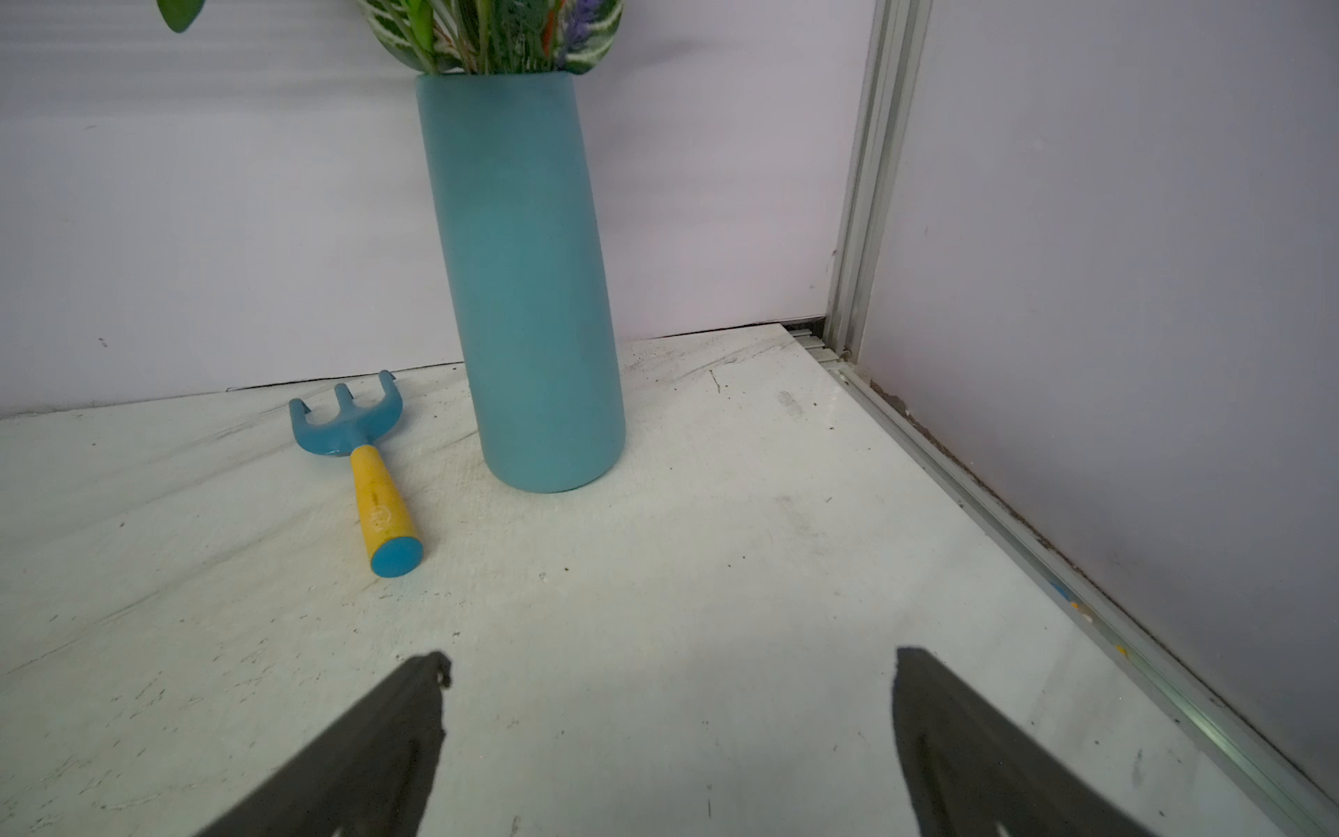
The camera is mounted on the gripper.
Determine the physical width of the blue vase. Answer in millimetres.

81

